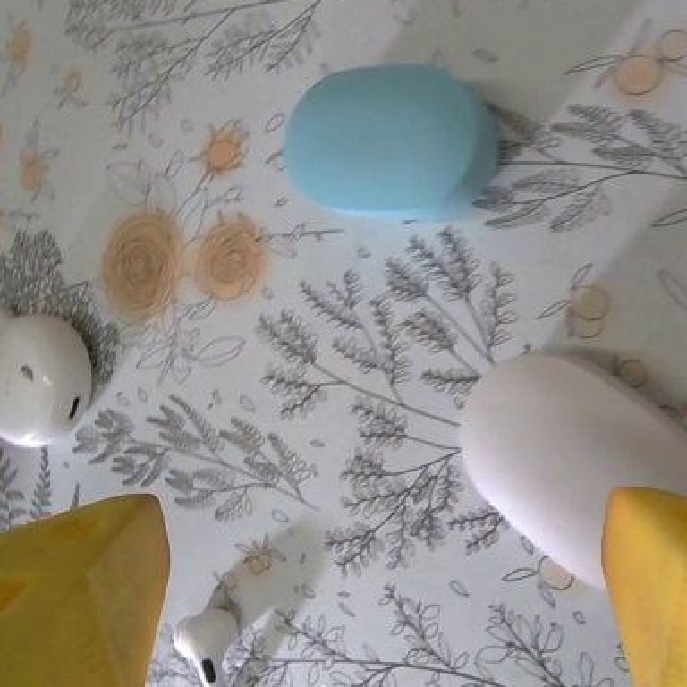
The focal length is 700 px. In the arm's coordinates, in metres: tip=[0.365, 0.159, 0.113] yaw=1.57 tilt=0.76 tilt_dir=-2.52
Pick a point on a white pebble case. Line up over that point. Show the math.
White pebble case: at (568, 444)
Going straight down, the gripper lands at: (537, 461)
Offset right in the image: about 0.007 m
Offset up in the image: about 0.004 m
Image right, in the arm's axes = (cos(yaw), sin(yaw)) = (cos(1.57), sin(1.57)) = (0.001, 1.000)
Image up, in the arm's axes = (-sin(yaw), cos(yaw)) = (-1.000, 0.001)
Move = offset right * image right + offset up * image up = 0.007 * (0.001, 1.000) + 0.004 * (-1.000, 0.001) = (-0.004, 0.007) m
Goal = tip + move = (0.365, 0.159) + (-0.004, 0.007) = (0.361, 0.166) m
Length of the move = sqrt((-0.004)^2 + 0.007^2) = 0.008 m
Lined up before moving (within 0.02 m)? 0.008 < 0.02, so yes
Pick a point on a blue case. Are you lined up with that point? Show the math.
Blue case: at (390, 138)
Going straight down, the gripper lands at: (537, 461)
Offset right in the image: about -0.034 m
Offset up in the image: about 0.080 m
Image right, in the arm's axes = (cos(yaw), sin(yaw)) = (cos(1.57), sin(1.57)) = (0.001, 1.000)
Image up, in the arm's axes = (-sin(yaw), cos(yaw)) = (-1.000, 0.001)
Move = offset right * image right + offset up * image up = -0.034 * (0.001, 1.000) + 0.080 * (-1.000, 0.001) = (-0.080, -0.034) m
Goal = tip + move = (0.365, 0.159) + (-0.080, -0.034) = (0.285, 0.125) m
Length of the move = sqrt((-0.080)^2 + (-0.034)^2) = 0.087 m
Lined up (within 0.02 m)? 0.087 >= 0.02, so no
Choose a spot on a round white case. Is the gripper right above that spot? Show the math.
Round white case: at (33, 378)
Going straight down, the gripper lands at: (537, 461)
Offset right in the image: about -0.185 m
Offset up in the image: about 0.020 m
Image right, in the arm's axes = (cos(yaw), sin(yaw)) = (cos(1.57), sin(1.57)) = (0.001, 1.000)
Image up, in the arm's axes = (-sin(yaw), cos(yaw)) = (-1.000, 0.001)
Move = offset right * image right + offset up * image up = -0.185 * (0.001, 1.000) + 0.020 * (-1.000, 0.001) = (-0.020, -0.185) m
Goal = tip + move = (0.365, 0.159) + (-0.020, -0.185) = (0.345, -0.026) m
Length of the move = sqrt((-0.020)^2 + (-0.185)^2) = 0.186 m
Lined up (within 0.02 m)? 0.186 >= 0.02, so no
